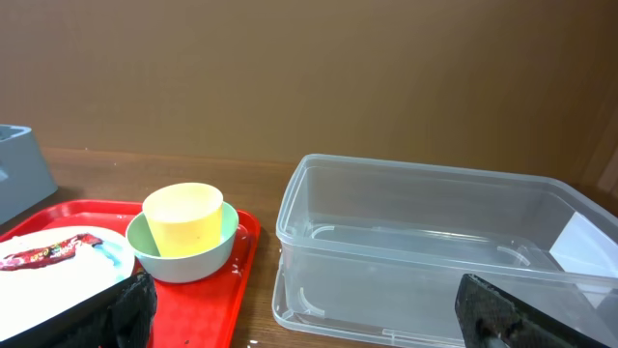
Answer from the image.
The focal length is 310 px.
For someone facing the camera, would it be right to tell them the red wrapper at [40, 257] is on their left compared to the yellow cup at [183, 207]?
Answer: No
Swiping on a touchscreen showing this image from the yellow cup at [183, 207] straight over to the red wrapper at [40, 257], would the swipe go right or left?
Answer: Left
